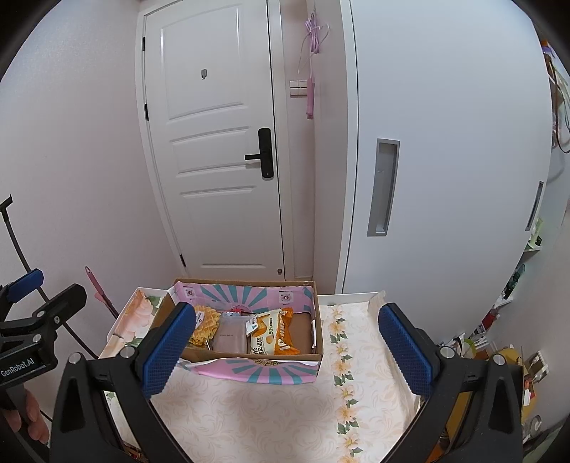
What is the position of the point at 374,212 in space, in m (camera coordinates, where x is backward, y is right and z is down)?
(-0.405, 0.175, -0.061)

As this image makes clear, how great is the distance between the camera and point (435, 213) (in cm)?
39.9

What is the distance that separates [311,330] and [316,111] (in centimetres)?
70.2

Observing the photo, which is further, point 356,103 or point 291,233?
point 291,233

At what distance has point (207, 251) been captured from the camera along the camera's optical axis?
146.2cm

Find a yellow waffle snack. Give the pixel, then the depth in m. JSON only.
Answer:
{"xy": [205, 322], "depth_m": 0.391}

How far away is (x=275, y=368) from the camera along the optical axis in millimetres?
317

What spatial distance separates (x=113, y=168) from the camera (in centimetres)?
82.5

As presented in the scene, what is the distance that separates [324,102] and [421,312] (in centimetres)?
69.9

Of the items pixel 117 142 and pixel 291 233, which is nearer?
pixel 117 142

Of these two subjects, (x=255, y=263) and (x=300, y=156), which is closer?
(x=300, y=156)

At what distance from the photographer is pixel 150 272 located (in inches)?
47.00

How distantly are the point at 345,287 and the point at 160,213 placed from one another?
1.286m

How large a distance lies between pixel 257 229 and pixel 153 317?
929 mm

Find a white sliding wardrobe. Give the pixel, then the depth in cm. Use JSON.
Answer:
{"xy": [445, 160], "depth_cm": 33.3}

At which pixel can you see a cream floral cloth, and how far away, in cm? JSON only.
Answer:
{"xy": [285, 410], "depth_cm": 30.0}

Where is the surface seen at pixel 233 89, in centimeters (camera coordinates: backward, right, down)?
(-90.0, -26.9, -79.2)

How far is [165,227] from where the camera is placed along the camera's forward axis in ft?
4.418

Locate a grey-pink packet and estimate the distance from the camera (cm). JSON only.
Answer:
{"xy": [229, 337], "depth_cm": 39.3}

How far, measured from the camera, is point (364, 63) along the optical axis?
25.2 centimetres

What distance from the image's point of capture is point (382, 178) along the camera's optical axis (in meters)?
0.367

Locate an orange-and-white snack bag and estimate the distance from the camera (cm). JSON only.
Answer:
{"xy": [272, 333], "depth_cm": 38.2}
